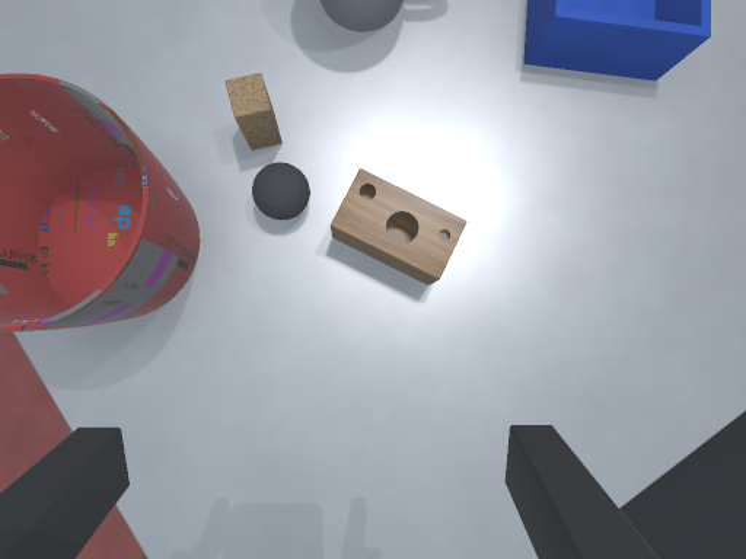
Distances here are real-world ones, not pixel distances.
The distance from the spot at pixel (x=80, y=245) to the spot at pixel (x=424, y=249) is 24 cm.
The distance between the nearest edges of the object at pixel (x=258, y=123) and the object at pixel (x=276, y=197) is 2 cm.
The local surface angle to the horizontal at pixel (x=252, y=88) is 0 deg.
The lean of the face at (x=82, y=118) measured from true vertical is 4 deg.
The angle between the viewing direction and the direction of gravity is 7 deg.
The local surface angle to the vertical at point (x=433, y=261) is 90 deg.
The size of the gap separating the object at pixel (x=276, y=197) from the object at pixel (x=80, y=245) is 4 cm.
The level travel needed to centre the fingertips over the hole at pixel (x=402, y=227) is 10 cm.
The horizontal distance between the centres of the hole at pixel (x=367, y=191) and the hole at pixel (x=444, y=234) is 6 cm.
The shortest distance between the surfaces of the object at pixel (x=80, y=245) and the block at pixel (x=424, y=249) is 9 cm.
